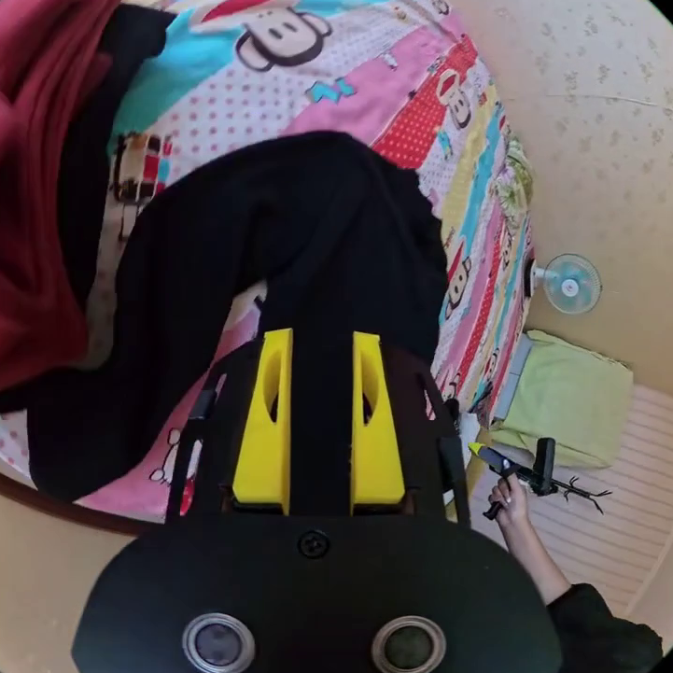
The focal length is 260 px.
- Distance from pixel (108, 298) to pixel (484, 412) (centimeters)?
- About 114.0 centimeters
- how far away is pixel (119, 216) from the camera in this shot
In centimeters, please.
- About 14.7 centimeters
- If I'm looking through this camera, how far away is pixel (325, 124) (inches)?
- About 9.8 inches
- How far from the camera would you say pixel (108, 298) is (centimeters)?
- About 15.6 centimeters
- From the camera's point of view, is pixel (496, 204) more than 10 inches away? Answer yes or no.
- Yes
